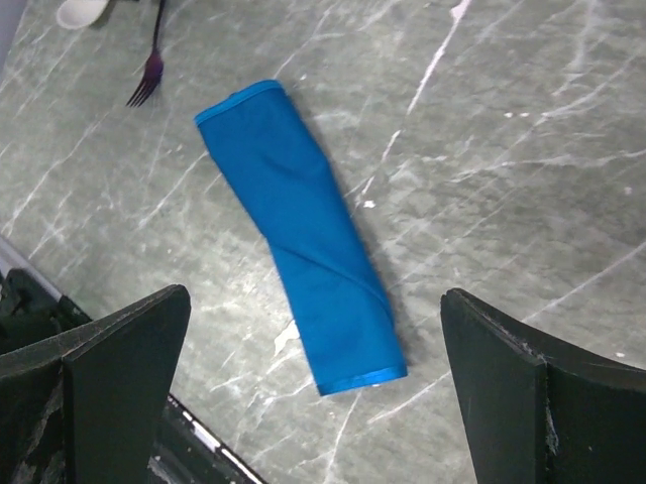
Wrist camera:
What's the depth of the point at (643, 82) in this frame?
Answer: About 11 inches
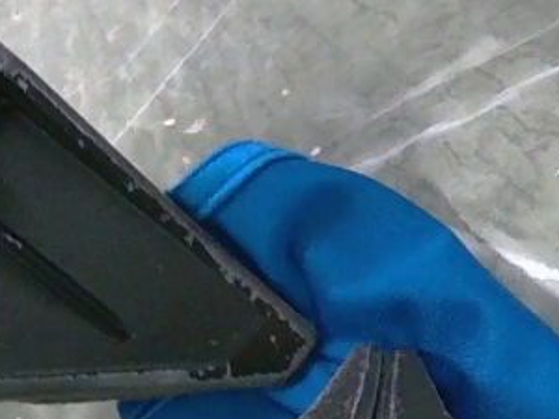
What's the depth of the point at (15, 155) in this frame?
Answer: About 6 inches
